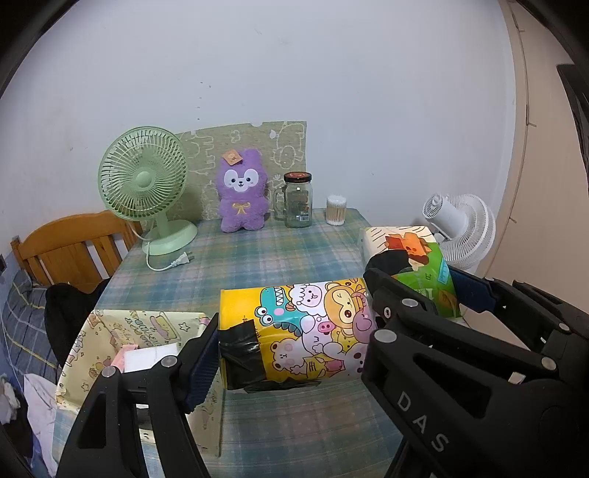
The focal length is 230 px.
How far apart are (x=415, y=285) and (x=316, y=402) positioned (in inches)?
8.36

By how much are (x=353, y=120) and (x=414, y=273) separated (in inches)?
24.71

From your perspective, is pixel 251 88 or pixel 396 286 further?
pixel 251 88

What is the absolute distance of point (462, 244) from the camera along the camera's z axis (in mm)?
604

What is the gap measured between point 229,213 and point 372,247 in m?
0.494

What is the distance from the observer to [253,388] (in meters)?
0.085

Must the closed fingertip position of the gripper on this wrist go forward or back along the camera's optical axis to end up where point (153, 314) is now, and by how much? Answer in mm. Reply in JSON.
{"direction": "forward", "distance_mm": 98}

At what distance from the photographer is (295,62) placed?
448mm

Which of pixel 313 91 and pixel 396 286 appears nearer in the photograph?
pixel 396 286

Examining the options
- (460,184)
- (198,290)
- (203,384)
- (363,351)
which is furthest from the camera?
(460,184)

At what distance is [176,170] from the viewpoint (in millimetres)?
419

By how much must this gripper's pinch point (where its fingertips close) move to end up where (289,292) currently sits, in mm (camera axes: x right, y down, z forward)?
(-3, -18, -23)

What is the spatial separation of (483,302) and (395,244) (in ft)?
0.218

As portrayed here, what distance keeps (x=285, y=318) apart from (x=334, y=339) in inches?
0.96

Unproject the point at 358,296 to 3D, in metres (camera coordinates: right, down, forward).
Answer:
(0.030, 0.019, 0.107)

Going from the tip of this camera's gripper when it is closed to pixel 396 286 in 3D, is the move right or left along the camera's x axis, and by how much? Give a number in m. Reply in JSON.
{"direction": "right", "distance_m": 0.046}

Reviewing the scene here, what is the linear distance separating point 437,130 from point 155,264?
3.264 feet

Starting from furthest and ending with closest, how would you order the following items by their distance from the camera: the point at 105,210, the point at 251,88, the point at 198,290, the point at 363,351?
1. the point at 105,210
2. the point at 251,88
3. the point at 198,290
4. the point at 363,351

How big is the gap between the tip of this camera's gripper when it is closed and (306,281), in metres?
0.299

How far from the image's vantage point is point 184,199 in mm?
615

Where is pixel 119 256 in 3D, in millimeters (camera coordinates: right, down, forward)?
(-657, -2, 652)

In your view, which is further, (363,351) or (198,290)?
(198,290)

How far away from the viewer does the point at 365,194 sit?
2.354 feet

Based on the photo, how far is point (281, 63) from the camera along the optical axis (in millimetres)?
445

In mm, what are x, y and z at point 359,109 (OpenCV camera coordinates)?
(187, -443, 554)

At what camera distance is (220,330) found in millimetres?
94

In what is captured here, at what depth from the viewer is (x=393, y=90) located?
0.524 meters
